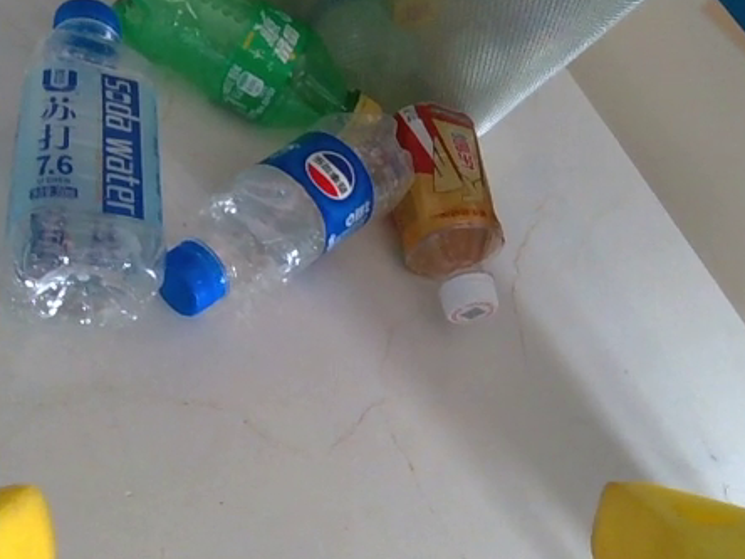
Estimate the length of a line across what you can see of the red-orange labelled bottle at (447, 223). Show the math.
Actual span ≈ 13.3 cm
Edge pixels: (416, 106), (474, 320)
Apparent span = √((474 - 416)² + (320 - 106)²) = 222 px
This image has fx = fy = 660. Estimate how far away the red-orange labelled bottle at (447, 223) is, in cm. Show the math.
Distance from the camera = focal length · actual span / apparent span = 660 · 13.3 / 222 = 39.5 cm
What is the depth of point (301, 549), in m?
0.274
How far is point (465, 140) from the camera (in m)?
0.395
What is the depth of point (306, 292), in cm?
34.8
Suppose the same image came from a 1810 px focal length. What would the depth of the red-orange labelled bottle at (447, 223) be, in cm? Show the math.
Distance from the camera = focal length · actual span / apparent span = 1810 · 13.3 / 222 = 108.4 cm
